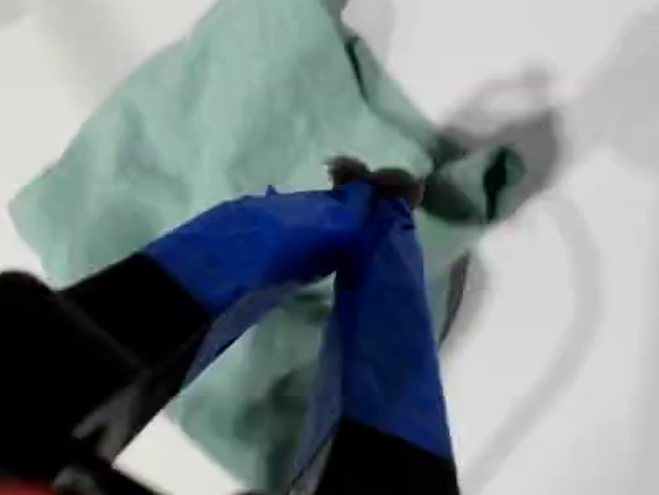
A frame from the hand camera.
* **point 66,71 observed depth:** 14.0 inches
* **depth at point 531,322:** 12.0 inches
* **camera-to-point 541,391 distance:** 12.0 inches
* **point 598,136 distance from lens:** 11.7 inches
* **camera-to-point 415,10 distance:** 12.4 inches
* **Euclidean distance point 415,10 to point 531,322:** 5.1 inches
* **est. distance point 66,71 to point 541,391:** 9.4 inches
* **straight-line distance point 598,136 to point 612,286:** 2.2 inches
